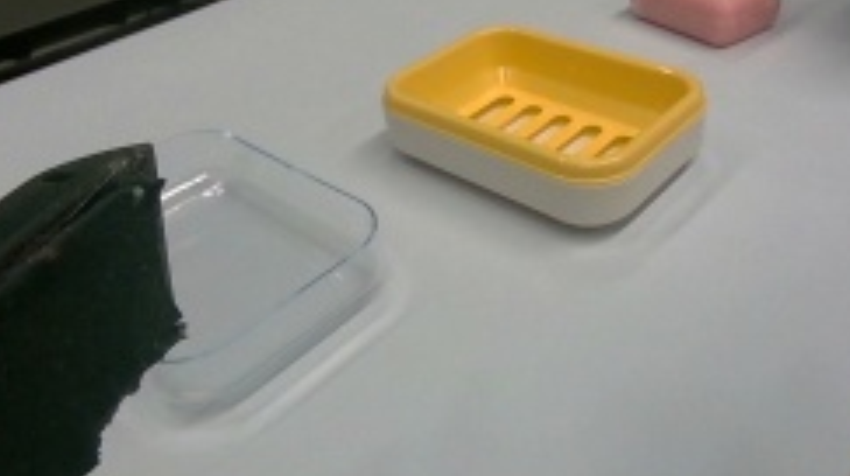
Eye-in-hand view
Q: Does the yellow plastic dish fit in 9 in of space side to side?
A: yes
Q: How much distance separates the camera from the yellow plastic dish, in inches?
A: 14.3 in
